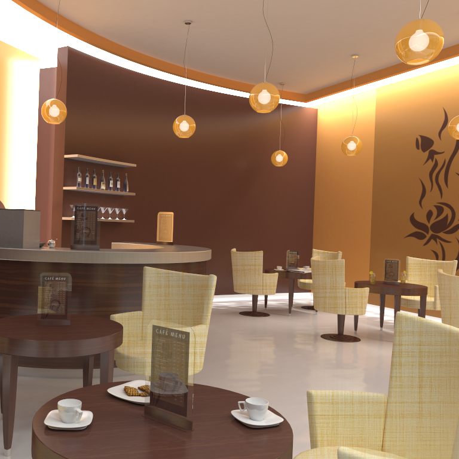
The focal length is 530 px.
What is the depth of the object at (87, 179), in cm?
761.0
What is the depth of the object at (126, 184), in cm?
826.2
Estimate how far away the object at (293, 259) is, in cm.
871.5
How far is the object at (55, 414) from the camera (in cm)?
173.9
